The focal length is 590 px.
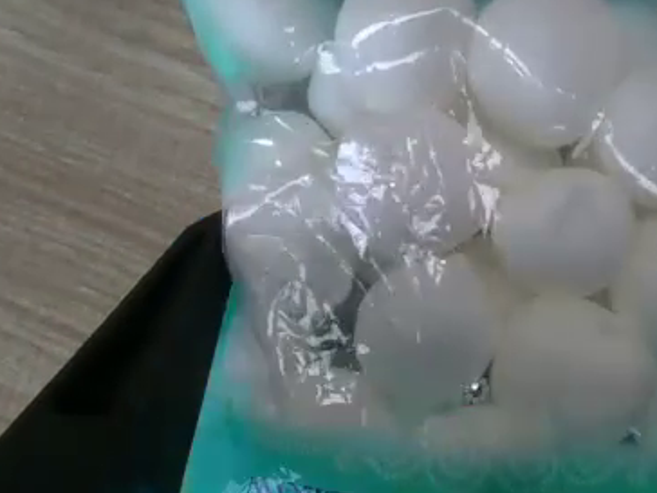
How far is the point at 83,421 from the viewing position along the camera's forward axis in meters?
0.077

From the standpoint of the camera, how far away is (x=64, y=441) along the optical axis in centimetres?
7.6

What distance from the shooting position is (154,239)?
0.509 ft

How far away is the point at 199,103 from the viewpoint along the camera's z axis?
157mm
